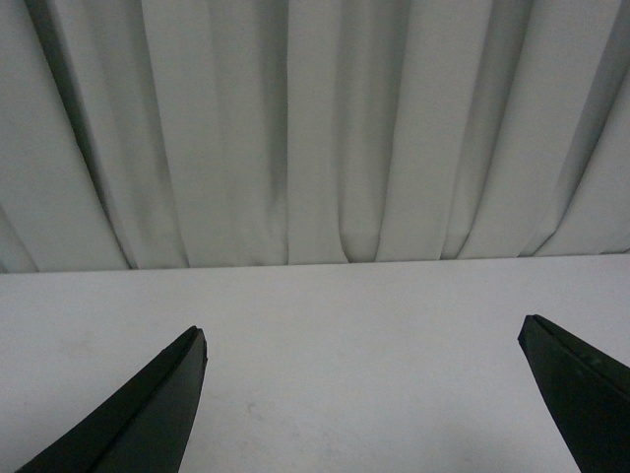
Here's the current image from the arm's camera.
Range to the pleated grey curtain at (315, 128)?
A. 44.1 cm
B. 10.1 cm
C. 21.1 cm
A
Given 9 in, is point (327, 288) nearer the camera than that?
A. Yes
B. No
B
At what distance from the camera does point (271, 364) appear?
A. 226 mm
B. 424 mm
B
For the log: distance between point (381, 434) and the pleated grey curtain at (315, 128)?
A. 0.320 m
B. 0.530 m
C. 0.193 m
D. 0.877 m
A
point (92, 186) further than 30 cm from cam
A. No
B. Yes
B
